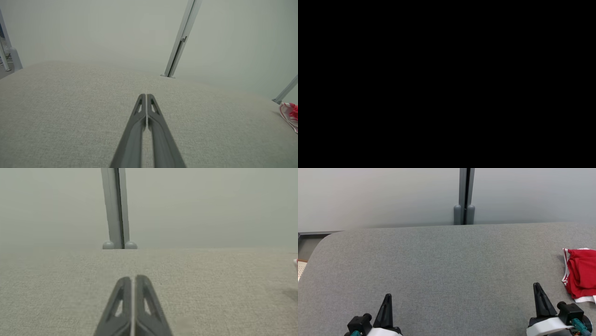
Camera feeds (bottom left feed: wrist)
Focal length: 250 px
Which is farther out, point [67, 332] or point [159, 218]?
point [159, 218]
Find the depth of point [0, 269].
364 mm
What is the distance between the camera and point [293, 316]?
263 mm
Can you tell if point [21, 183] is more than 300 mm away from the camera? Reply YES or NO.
YES
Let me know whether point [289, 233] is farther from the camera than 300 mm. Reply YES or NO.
YES
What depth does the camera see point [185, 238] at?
743 mm
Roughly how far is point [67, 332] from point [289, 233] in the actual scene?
691 mm
